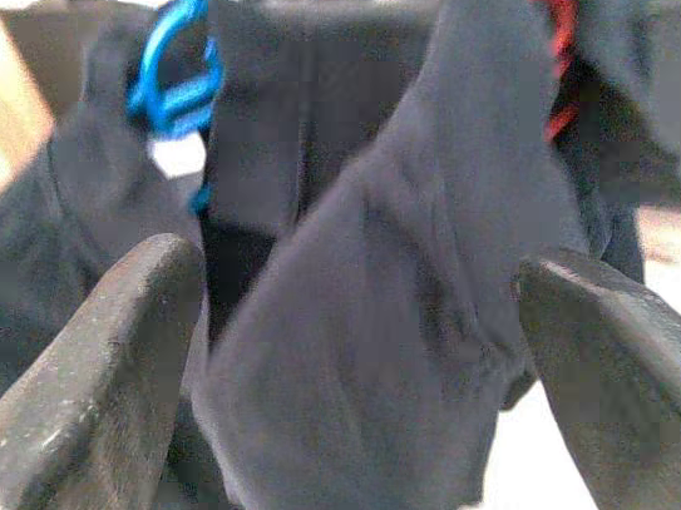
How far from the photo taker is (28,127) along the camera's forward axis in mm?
1003

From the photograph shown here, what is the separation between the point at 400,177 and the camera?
0.499 feet

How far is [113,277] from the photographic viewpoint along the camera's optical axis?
7.8 cm

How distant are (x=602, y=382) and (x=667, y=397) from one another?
1.3 cm

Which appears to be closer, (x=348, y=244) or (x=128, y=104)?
(x=348, y=244)

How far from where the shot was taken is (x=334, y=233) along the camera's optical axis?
150 millimetres

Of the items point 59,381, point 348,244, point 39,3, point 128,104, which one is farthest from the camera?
point 39,3

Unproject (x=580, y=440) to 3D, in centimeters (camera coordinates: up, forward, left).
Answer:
(-3.0, 8.5, -3.9)

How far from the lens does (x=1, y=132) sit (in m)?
0.963

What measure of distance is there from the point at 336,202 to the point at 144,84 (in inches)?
5.10

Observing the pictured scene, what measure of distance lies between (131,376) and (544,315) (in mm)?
71

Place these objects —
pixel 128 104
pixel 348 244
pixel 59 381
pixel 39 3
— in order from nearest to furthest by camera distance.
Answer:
pixel 59 381 < pixel 348 244 < pixel 128 104 < pixel 39 3

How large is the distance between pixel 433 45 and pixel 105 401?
14.1 cm

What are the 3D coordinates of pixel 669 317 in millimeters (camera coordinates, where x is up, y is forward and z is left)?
(-9, 73, -46)

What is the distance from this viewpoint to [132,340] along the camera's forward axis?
0.068 metres

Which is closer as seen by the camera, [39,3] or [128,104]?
[128,104]

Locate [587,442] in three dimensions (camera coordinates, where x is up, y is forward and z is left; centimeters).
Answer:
(-3.0, 8.2, -3.9)

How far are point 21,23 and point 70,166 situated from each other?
911 mm

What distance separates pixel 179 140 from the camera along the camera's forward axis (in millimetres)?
238

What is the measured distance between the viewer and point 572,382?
0.086 meters

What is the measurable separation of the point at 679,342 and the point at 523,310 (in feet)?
0.123

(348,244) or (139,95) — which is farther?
(139,95)

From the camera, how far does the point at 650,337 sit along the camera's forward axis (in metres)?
0.069
